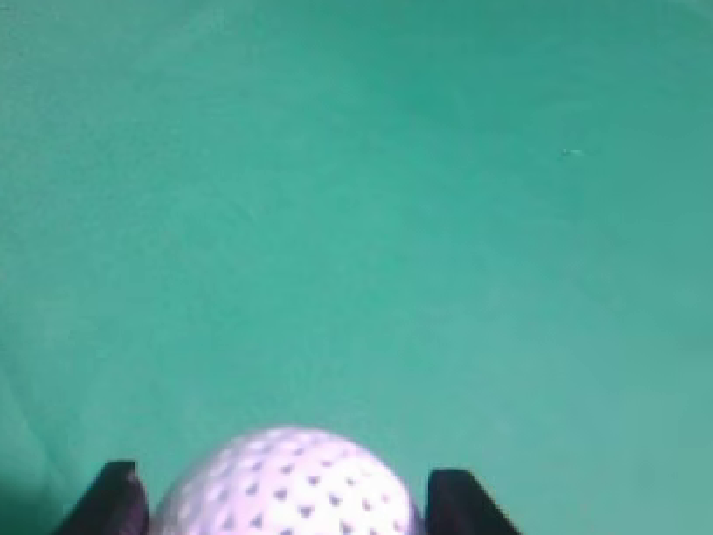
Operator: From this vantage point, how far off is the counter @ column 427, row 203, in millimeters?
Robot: 337 mm
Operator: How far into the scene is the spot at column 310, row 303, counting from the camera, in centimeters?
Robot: 30.4 cm
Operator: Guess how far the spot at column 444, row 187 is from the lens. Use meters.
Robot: 0.343 m
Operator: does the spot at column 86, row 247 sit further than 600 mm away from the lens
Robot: no
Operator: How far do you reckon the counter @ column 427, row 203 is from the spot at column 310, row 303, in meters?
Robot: 0.067 m
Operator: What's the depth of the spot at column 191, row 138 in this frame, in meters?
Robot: 0.377 m
